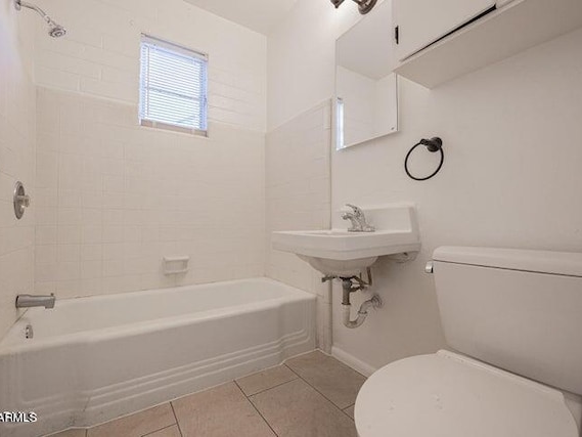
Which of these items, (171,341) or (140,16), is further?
(140,16)

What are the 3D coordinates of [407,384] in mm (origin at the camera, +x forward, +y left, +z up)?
(752, -321, -456)

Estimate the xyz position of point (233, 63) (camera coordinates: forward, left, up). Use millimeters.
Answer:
(2380, 501, 1349)

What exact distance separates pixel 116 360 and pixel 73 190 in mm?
1134

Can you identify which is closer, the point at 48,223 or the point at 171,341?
the point at 171,341

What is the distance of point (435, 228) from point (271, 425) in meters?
1.14

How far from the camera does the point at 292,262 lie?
216 cm

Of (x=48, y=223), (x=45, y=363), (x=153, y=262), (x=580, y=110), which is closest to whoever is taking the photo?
(x=580, y=110)

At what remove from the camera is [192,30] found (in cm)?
218

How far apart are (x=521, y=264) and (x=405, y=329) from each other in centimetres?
73

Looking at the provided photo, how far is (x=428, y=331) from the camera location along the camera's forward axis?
127 cm

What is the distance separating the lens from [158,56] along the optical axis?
209 centimetres

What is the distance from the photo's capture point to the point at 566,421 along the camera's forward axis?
2.00 feet

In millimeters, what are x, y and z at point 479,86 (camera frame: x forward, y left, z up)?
(1100, -756, 530)

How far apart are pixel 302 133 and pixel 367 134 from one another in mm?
642

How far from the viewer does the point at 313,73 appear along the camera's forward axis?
1.99 m

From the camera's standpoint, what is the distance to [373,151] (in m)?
1.55

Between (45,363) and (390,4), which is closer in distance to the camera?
(45,363)

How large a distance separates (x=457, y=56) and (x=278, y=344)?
1.71 metres

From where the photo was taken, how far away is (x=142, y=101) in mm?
2017

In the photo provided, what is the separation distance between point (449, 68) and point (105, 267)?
7.36 feet

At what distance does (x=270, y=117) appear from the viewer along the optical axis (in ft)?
8.13

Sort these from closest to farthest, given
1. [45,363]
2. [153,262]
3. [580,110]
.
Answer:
[580,110], [45,363], [153,262]
